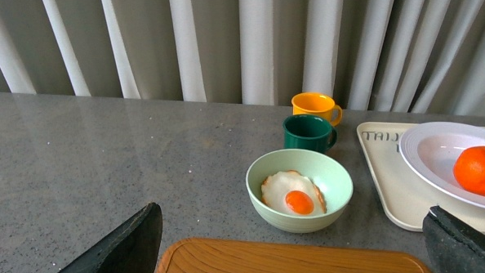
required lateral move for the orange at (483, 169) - right
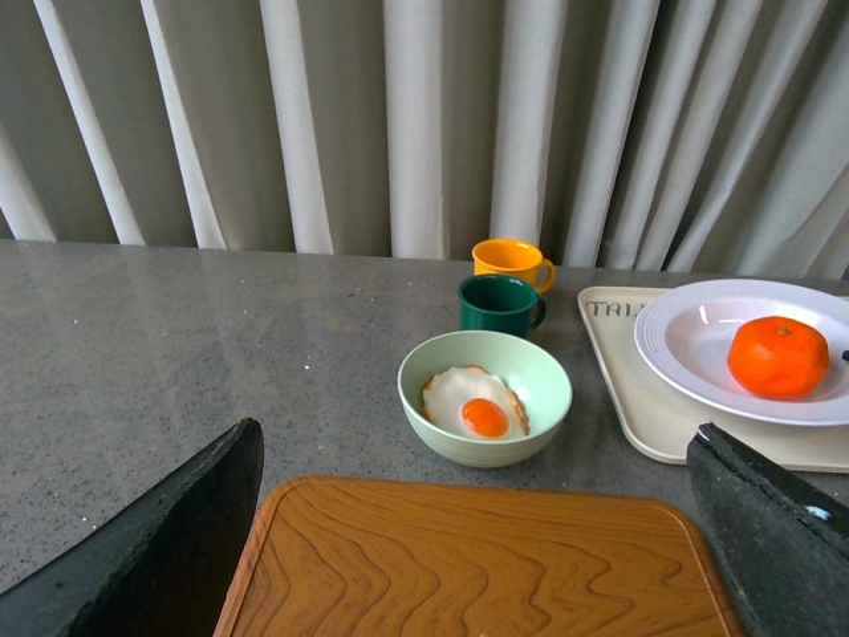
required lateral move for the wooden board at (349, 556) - left
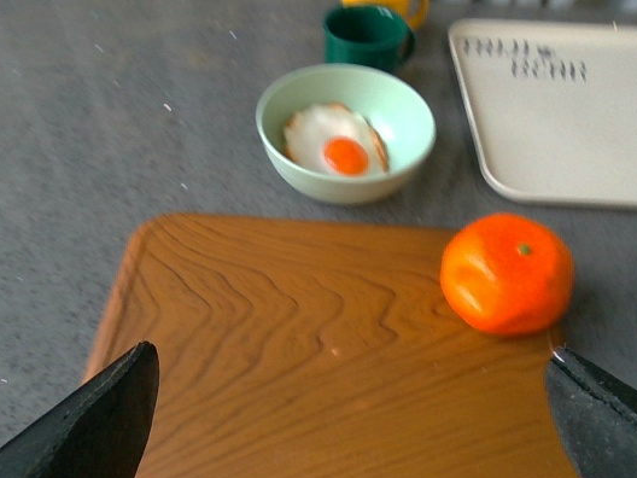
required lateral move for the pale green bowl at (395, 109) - right
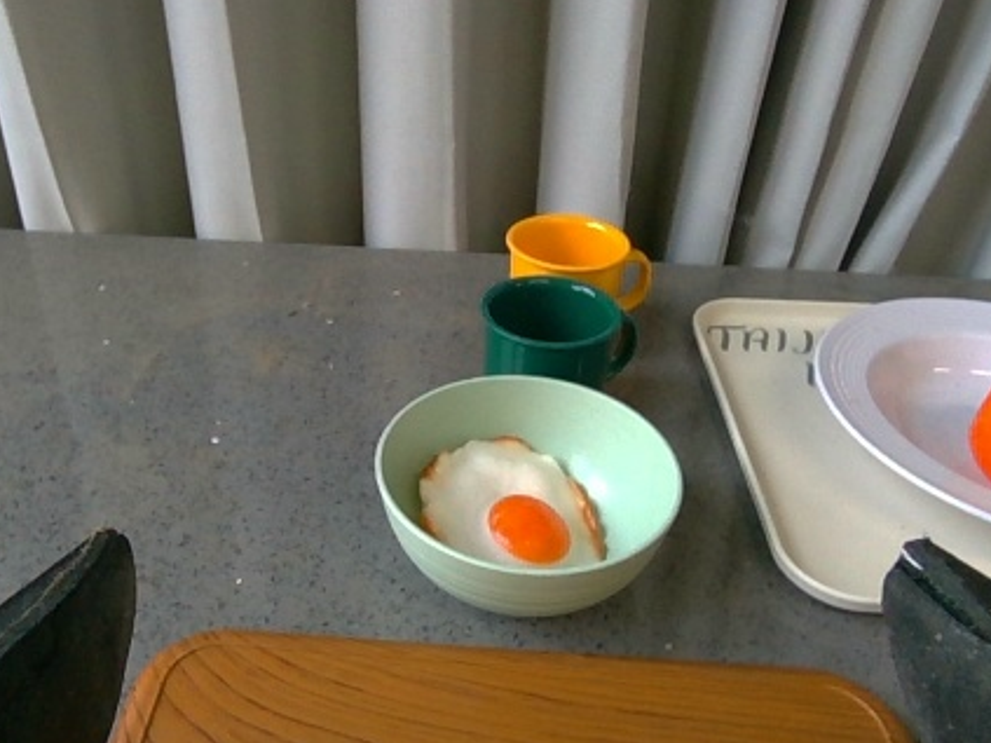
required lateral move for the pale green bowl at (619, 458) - right
